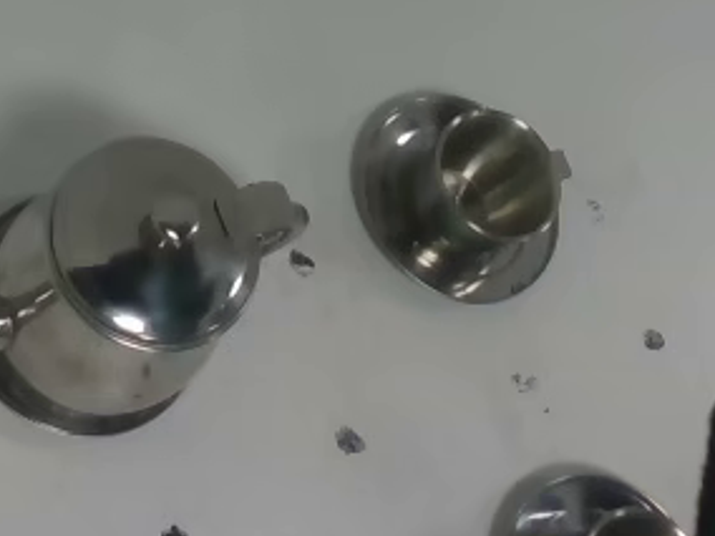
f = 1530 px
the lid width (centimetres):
6.6
